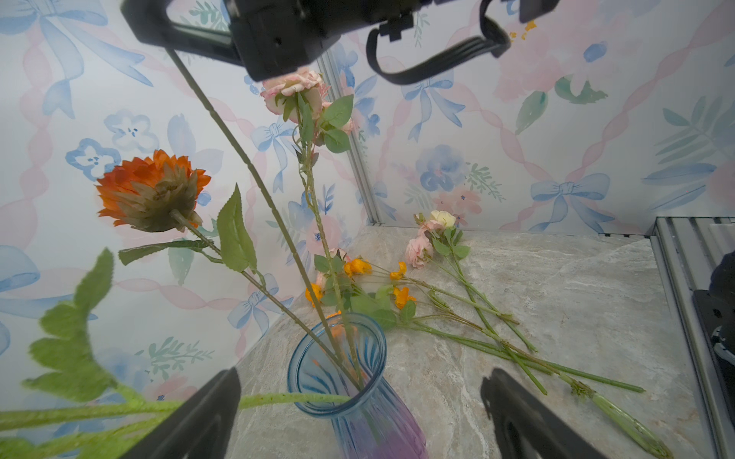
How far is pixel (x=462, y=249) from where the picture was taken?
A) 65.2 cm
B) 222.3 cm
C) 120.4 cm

A

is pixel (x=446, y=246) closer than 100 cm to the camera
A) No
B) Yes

B

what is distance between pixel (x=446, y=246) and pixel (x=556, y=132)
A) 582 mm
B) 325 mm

B

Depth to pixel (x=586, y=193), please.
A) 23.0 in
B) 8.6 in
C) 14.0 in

A

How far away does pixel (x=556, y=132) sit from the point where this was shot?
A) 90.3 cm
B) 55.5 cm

B

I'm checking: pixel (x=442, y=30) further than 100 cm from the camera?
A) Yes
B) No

B

